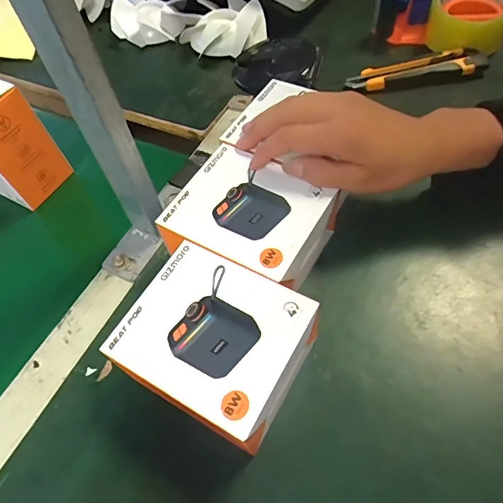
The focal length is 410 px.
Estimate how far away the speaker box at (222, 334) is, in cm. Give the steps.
Endpoints: (145, 288), (293, 383)
Actual span ≈ 12.5 cm
Span in the image = √((293 − 145)² + (383 − 288)²) = 176 px
Depth = focal length × actual span ÷ span in the image = 410 × 12.5 ÷ 176 = 29.1 cm
